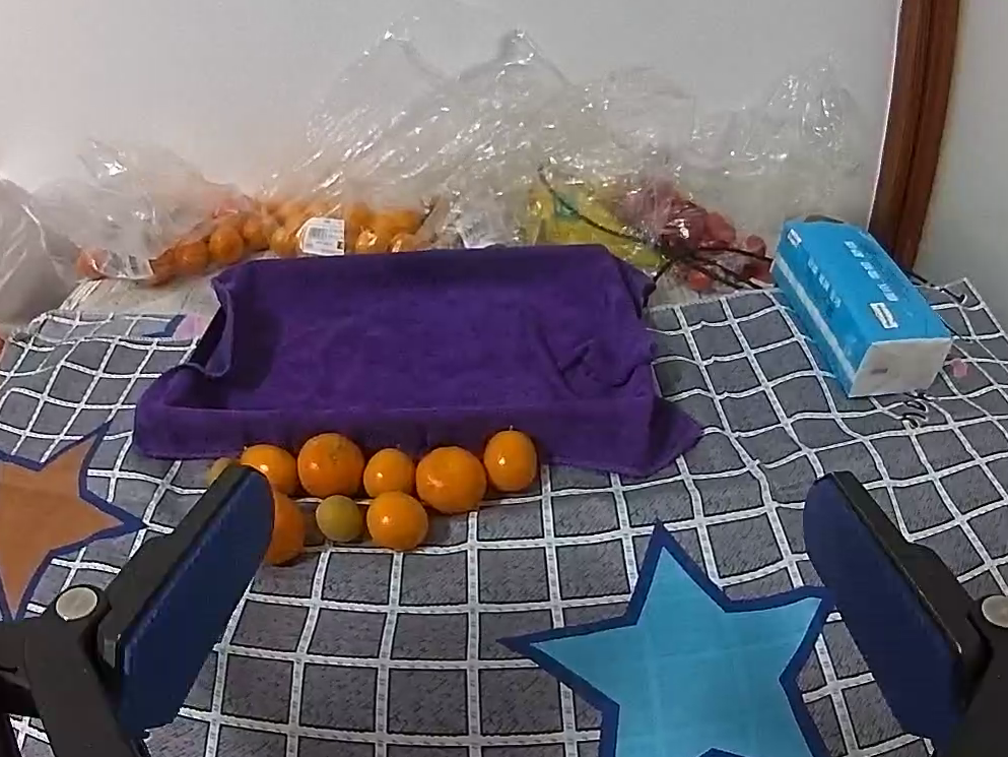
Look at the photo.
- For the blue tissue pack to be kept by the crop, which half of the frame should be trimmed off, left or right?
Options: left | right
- left
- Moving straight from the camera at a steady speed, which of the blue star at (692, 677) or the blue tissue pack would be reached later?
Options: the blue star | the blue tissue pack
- the blue tissue pack
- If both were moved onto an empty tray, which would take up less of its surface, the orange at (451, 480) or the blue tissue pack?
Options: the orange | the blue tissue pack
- the orange
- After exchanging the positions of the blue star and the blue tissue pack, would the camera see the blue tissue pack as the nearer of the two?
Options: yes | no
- yes
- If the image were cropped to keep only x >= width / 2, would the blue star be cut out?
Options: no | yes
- no
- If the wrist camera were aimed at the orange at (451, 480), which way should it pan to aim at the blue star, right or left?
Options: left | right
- right
